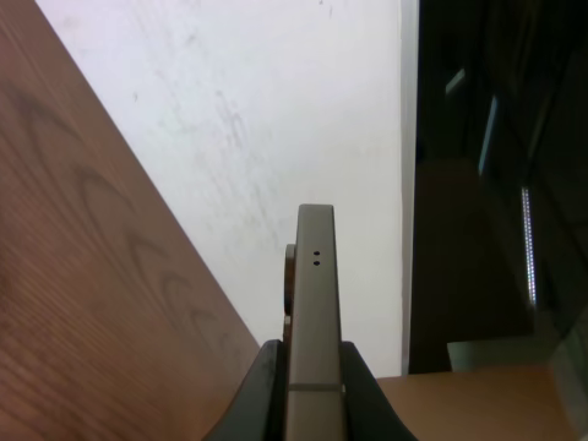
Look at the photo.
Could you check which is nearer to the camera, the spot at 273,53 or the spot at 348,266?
the spot at 273,53
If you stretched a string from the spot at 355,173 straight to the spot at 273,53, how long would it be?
around 0.206 meters
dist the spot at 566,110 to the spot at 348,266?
around 0.455 meters
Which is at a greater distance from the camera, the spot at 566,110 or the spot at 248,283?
the spot at 248,283
